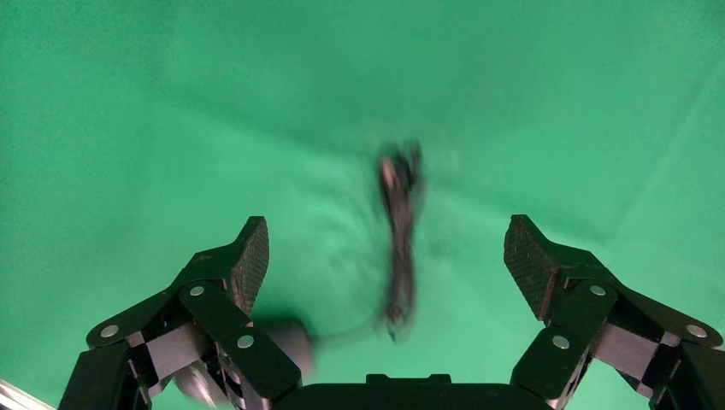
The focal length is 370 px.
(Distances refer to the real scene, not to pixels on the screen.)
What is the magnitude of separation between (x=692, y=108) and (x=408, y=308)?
0.251m

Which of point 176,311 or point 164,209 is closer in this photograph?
point 176,311

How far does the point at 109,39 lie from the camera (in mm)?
217

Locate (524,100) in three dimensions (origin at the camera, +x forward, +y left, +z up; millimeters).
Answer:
(252, -108, 74)

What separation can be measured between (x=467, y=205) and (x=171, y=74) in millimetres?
213

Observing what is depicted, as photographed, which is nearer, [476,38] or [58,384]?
[476,38]

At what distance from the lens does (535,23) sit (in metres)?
0.237

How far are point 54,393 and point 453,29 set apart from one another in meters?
0.389

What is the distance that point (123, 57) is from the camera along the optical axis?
220mm

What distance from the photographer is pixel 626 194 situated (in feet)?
0.918

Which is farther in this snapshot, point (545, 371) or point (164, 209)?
point (164, 209)

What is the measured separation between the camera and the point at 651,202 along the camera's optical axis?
0.284 m

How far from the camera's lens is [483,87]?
247 mm

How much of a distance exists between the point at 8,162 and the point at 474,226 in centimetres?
30.9

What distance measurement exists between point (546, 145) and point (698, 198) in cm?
13.7

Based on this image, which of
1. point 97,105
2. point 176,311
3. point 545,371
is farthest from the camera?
point 97,105

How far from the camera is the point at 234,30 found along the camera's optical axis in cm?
22.2

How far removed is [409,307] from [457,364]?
2.77 inches

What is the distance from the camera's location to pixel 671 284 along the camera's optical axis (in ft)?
1.009

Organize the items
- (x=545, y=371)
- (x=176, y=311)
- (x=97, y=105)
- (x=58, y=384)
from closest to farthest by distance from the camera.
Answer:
(x=545, y=371), (x=176, y=311), (x=97, y=105), (x=58, y=384)

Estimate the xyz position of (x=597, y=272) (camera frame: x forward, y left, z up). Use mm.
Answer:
(107, -67, -18)

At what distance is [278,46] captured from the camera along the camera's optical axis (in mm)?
227

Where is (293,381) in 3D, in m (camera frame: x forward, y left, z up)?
(0.071, 0.014, -0.033)
